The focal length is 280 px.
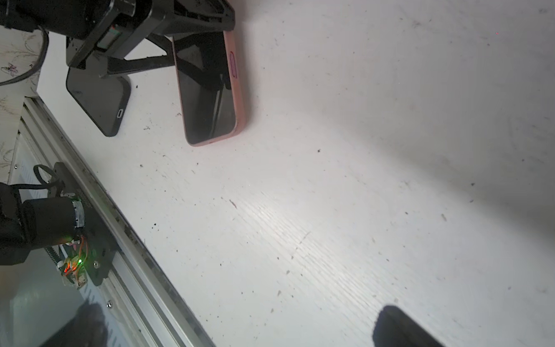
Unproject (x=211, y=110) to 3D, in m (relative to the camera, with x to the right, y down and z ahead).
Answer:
(-0.059, -0.053, 0.243)

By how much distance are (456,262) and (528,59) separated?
0.346 feet

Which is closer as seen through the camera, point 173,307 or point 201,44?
point 201,44

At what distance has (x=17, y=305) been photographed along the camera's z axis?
1.716ft

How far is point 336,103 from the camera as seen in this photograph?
20.4 centimetres

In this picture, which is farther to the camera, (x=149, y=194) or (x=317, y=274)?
(x=149, y=194)

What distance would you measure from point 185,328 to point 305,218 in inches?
7.04

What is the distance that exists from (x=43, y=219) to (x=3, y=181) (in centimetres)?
38.5

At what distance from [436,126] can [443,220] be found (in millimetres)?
51

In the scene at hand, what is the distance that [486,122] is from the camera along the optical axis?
0.17 meters

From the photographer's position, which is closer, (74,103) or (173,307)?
(173,307)

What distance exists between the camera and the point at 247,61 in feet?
0.78

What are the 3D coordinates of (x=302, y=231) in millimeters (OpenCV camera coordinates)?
(17, 40, 220)

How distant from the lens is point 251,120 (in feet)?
0.78

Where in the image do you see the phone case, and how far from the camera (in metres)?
(236, 84), 0.233 metres

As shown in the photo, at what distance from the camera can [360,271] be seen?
201mm

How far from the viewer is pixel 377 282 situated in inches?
7.72

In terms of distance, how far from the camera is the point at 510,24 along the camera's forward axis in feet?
0.53
